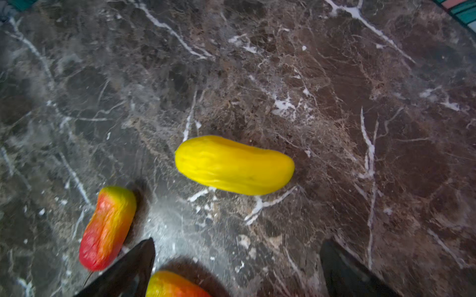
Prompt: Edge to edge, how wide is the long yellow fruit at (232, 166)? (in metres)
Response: around 0.044 m

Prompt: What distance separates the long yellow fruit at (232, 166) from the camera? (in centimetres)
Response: around 15.2 cm

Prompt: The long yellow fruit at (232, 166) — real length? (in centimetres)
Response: around 11.6 cm

